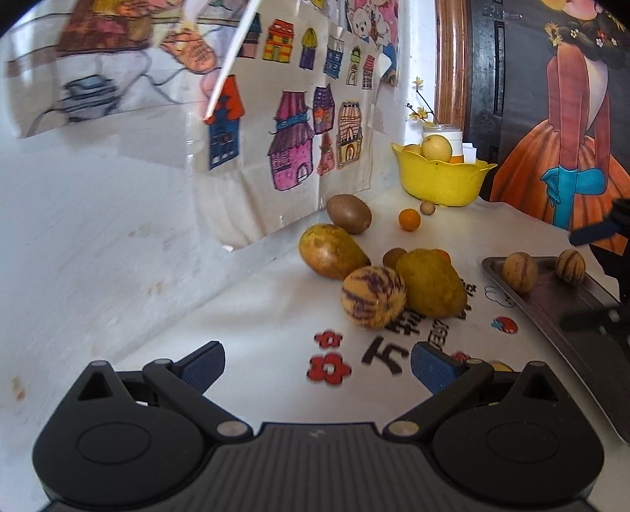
Query: how wide would u say the striped yellow-and-purple melon @ <373, 292> is
(in centimeters) Round it. Number only.
Result: 5
Query: Compare the striped yellow-and-purple melon @ <373, 292> with the yellow bowl: which one is closer to the camera?
Result: striped yellow-and-purple melon
Query: From this vantage point, how far off is the small brown fruit @ <519, 272> (centimeters)? Round it. Number only.
Result: 27
